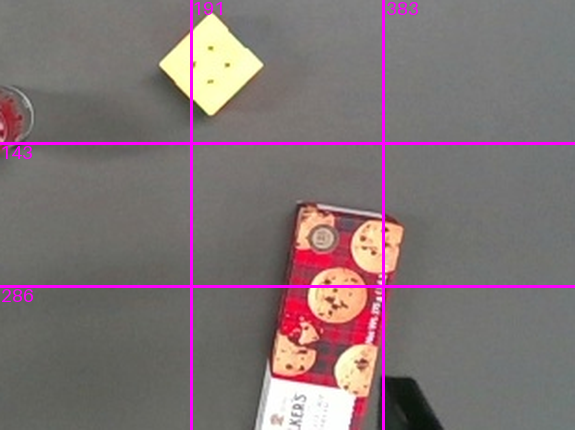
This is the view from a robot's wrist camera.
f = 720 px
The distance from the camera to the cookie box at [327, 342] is 59.1 cm.
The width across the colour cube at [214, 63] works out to 5.7 cm.
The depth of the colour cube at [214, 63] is 54.3 cm.
